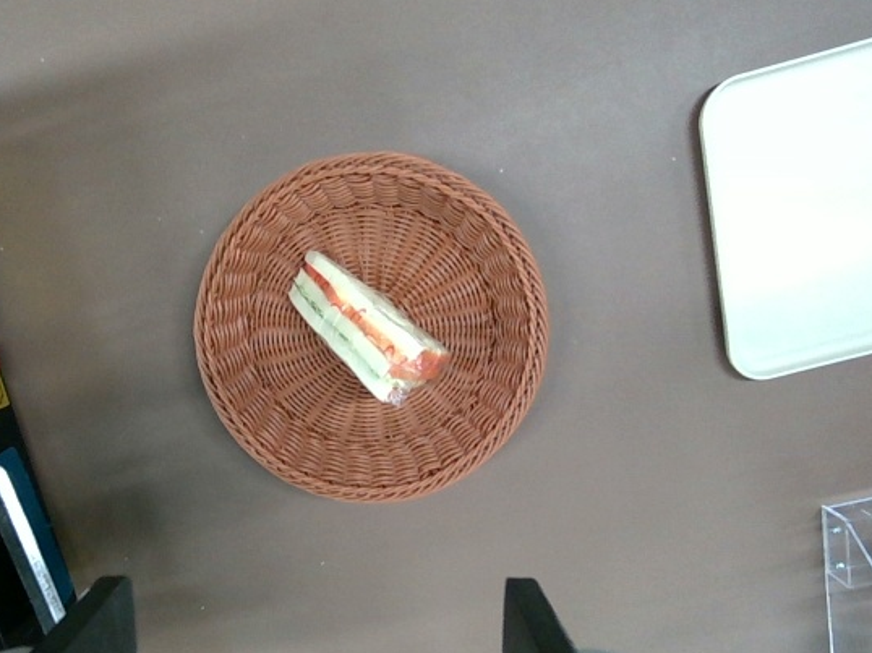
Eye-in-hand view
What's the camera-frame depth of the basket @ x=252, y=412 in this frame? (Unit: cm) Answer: 56
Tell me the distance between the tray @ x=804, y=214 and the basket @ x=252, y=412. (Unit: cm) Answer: 52
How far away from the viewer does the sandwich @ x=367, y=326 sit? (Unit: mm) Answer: 473
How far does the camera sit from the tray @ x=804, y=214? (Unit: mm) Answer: 547
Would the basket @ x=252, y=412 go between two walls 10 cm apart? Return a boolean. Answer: False
